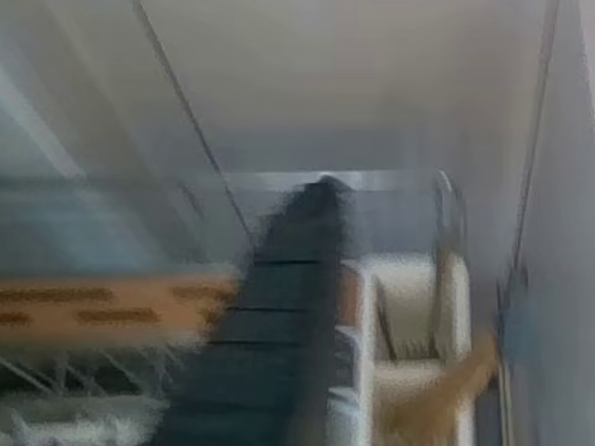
Estimate how far from the lens pixel column 20, row 257 is. Tell me briefly.
Answer:
Approximately 755 millimetres.
Estimate how far from the lens pixel column 495, row 169 is. Tell me briefly.
Answer:
Approximately 824 millimetres.
Estimate how far from the lens pixel column 120, row 10 is. Tell me briefly.
Answer:
Approximately 662 millimetres.
Estimate how far from the lens pixel column 82, row 369 is. Tell me briefly.
Answer:
Approximately 691 millimetres.
Estimate how far from the lens pixel column 288, row 87 is. Tell me briefly.
Answer:
Approximately 733 millimetres.
